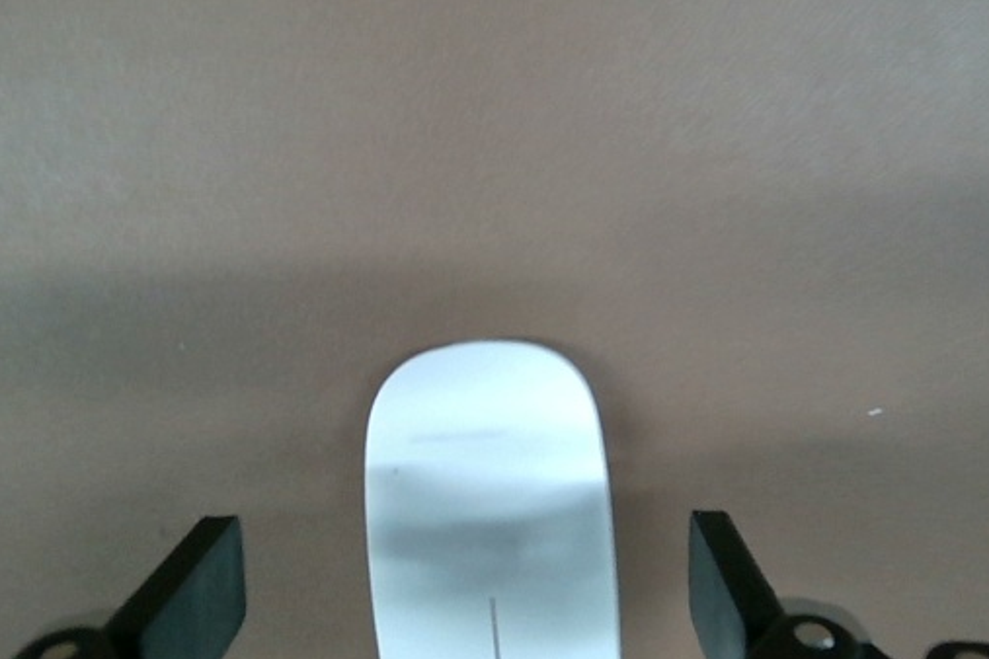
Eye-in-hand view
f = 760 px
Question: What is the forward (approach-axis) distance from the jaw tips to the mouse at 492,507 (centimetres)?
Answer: 1.6 cm

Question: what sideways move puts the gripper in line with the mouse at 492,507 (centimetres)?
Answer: right by 0.4 cm

